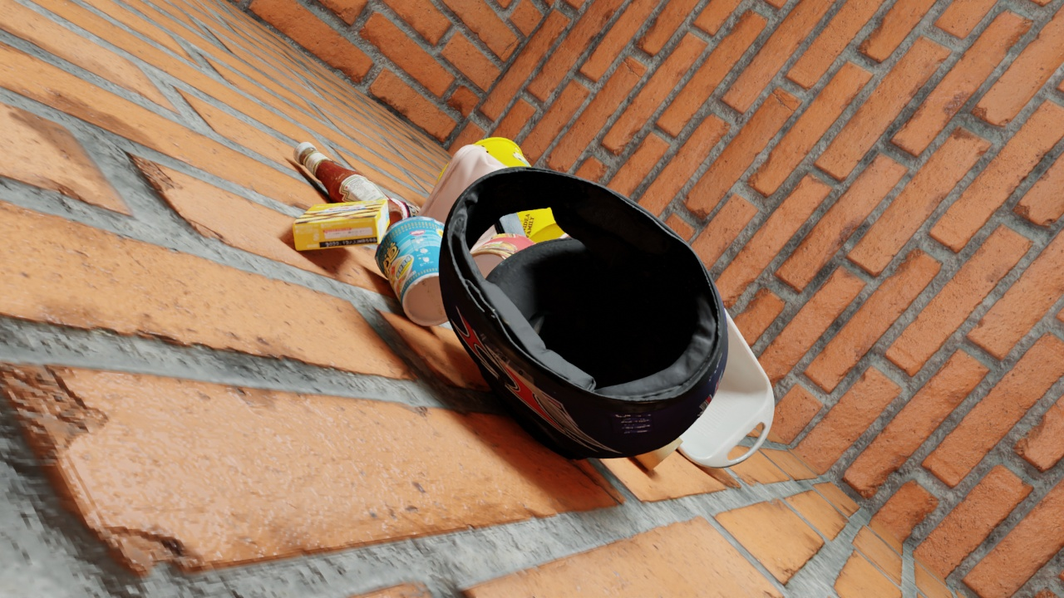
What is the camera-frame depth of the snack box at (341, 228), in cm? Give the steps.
Edges: (292, 229), (389, 220)
Physical size across the view ≈ 10.7 cm
Size in pixels = sqrt((389 - 292)^2 + (229 - 220)^2) = 97 px
Focal length ≈ 760 px
Depth = focal length * physical size / size in pixels = 760 * 10.7 / 97 = 83.8 cm
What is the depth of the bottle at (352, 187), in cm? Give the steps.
Edges: (297, 145), (411, 216)
Physical size across the view ≈ 19.0 cm
Size in pixels = sqrt((411 - 297)^2 + (216 - 145)^2) = 134 px
Depth = focal length * physical size / size in pixels = 760 * 19.0 / 134 = 107.8 cm
